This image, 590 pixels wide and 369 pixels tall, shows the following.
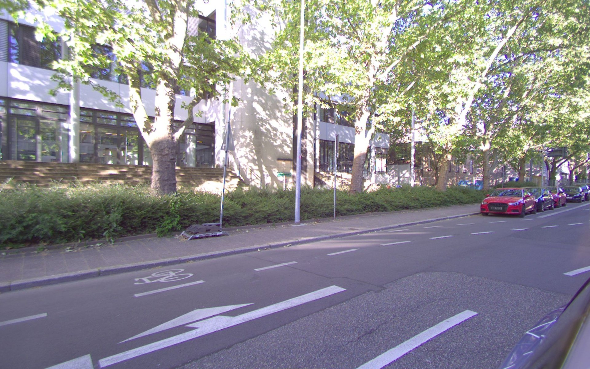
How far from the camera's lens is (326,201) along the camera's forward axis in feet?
40.1

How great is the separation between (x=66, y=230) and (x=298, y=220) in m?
6.46

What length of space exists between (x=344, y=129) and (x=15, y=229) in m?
28.7

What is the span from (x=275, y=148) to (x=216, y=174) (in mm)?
4655

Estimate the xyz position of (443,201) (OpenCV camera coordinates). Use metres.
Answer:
(9.14, 1.19, 18.31)

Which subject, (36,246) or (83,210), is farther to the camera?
(83,210)

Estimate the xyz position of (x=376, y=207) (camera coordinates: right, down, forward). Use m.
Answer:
(3.96, 1.20, 14.16)

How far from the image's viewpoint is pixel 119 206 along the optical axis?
277 inches

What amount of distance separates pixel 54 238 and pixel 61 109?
14.0m

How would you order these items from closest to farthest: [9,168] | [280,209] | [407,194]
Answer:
[280,209], [9,168], [407,194]

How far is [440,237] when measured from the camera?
8.61 metres

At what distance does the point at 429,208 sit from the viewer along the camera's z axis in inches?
666

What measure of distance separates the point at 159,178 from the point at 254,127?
37.0 ft

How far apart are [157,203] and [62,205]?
6.42 feet

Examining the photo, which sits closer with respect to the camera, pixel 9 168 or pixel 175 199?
pixel 175 199

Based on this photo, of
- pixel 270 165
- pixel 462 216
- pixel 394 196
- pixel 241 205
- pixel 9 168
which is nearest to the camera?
pixel 241 205

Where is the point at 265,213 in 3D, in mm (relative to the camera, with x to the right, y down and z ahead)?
(-833, 1012, 9977)

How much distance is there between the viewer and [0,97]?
15378 millimetres

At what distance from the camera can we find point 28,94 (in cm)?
1587

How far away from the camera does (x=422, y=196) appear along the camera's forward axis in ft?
55.6

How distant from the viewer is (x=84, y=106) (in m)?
17.5

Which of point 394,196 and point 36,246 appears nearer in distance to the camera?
point 36,246

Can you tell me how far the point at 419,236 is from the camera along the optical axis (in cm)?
887
